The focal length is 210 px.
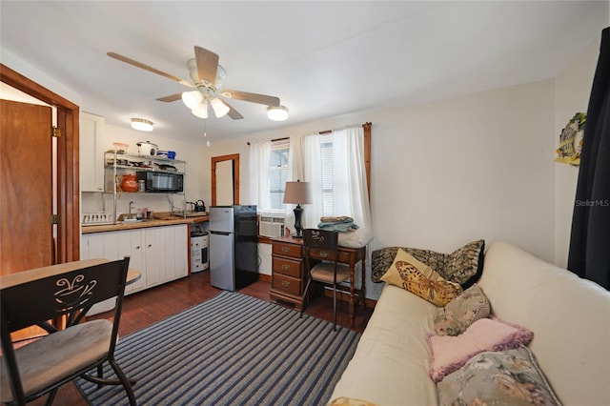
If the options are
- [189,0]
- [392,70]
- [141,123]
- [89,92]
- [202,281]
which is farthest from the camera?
[202,281]

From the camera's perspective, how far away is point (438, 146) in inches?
85.9

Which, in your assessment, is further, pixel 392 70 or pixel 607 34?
pixel 392 70

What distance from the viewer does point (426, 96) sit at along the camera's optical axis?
6.95 feet

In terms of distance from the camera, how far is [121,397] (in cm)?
132

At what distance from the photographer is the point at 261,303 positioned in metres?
2.55

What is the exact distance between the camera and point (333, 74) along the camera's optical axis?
5.68 ft

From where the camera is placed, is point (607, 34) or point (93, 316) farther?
point (93, 316)

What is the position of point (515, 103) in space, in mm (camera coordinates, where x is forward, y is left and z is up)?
(1873, -1918, 909)

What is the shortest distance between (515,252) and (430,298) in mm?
704

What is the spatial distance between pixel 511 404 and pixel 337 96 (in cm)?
232

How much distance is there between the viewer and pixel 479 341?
40.8 inches

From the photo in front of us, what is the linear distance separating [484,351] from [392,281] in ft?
3.19

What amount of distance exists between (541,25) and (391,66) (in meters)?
0.84

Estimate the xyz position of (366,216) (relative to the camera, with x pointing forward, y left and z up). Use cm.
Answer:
(245, -73, -17)

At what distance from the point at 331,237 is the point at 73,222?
2.54 metres

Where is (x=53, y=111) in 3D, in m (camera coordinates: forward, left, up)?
(2.02, 2.47, 0.90)

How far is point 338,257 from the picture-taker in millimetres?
2215

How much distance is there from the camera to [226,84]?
6.17 ft

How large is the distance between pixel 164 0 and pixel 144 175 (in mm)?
2888

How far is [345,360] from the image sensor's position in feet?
5.40

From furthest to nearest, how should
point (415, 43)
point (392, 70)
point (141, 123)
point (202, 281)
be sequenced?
point (202, 281)
point (141, 123)
point (392, 70)
point (415, 43)

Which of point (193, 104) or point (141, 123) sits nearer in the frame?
point (193, 104)
